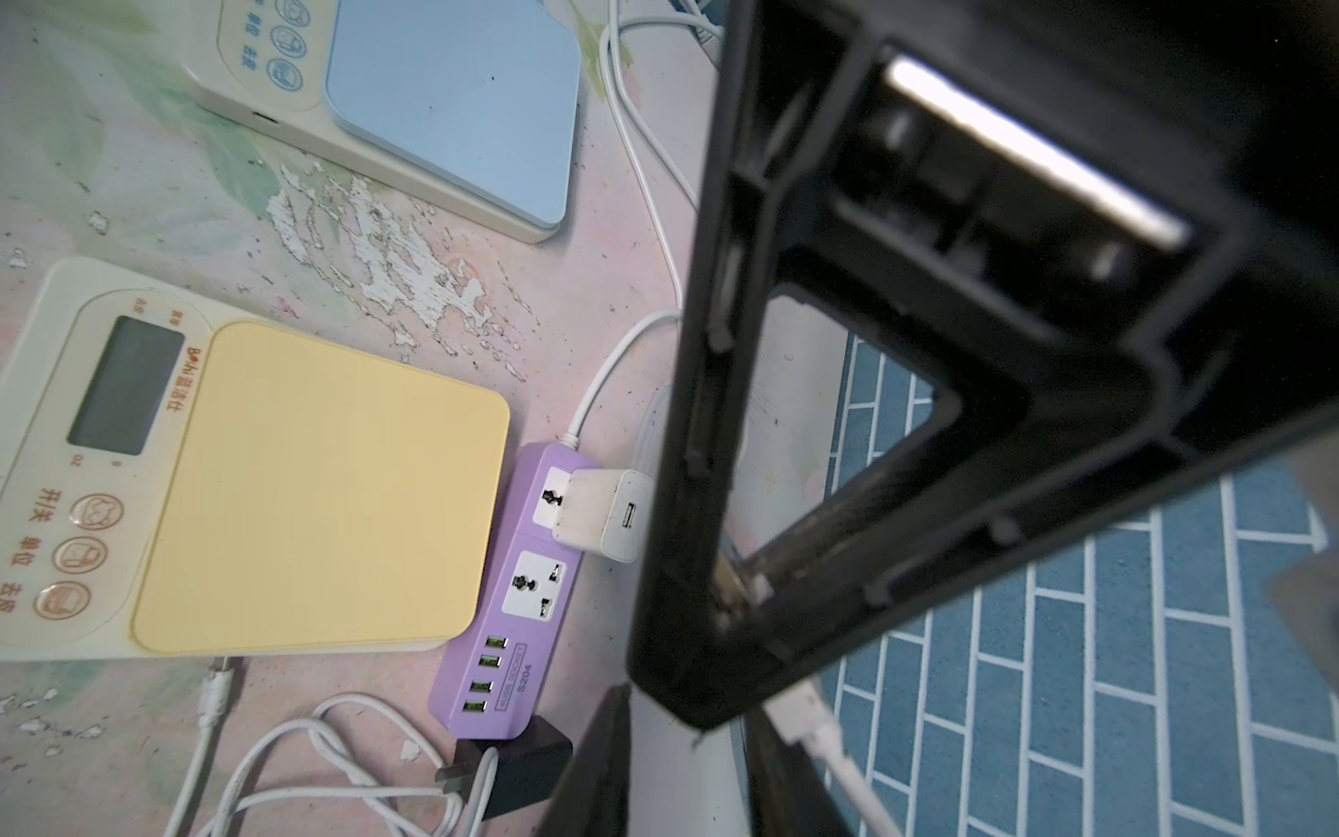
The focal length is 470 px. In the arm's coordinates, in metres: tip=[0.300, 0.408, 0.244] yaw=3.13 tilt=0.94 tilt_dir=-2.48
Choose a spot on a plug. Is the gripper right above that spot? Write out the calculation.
Plug: pixel (602, 521)
Going straight down, the gripper lands at: (384, 560)
Offset right in the image ≈ 0.092 m
Offset up in the image ≈ 0.016 m
Image right, in the arm's axes = (cos(yaw), sin(yaw)) = (cos(3.13), sin(3.13)) = (-1.000, 0.012)
Image up, in the arm's axes = (-sin(yaw), cos(yaw)) = (-0.012, -1.000)
Move = offset right · image right + offset up · image up = 0.092 · (-1.000, 0.012) + 0.016 · (-0.012, -1.000) = (-0.092, -0.015) m
Goal = tip + move = (0.300, 0.408) + (-0.092, -0.015) = (0.208, 0.393) m
Distance to move = √((-0.092)² + (-0.015)²) = 0.093 m
Lined up (within 0.02 m)? 0.093 ≥ 0.02, so no
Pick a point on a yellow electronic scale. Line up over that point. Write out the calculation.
Yellow electronic scale: pixel (248, 480)
Going straight down, the gripper lands at: (384, 560)
Offset right in the image ≈ -0.050 m
Offset up in the image ≈ 0.037 m
Image right, in the arm's axes = (cos(yaw), sin(yaw)) = (cos(3.13), sin(3.13)) = (-1.000, 0.012)
Image up, in the arm's axes = (-sin(yaw), cos(yaw)) = (-0.012, -1.000)
Move = offset right · image right + offset up · image up = -0.050 · (-1.000, 0.012) + 0.037 · (-0.012, -1.000) = (0.050, -0.038) m
Goal = tip + move = (0.300, 0.408) + (0.050, -0.038) = (0.350, 0.370) m
Distance to move = √(0.050² + (-0.038)²) = 0.063 m
Already lined up (within 0.02 m)? 0.063 ≥ 0.02, so no
